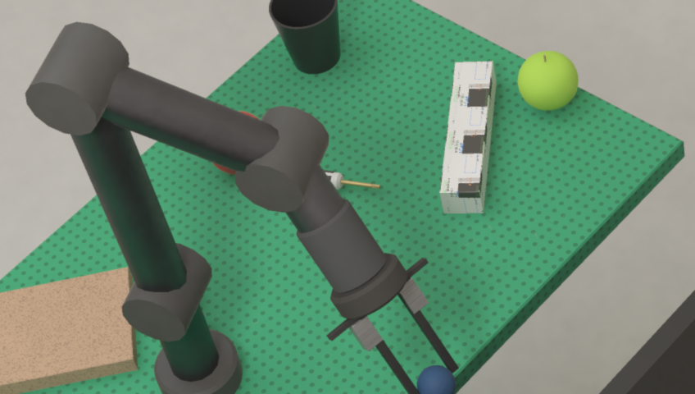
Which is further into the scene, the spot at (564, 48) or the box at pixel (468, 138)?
The spot at (564, 48).

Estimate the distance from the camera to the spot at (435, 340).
2.03 m.

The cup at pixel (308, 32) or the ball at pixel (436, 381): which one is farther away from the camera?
The cup.

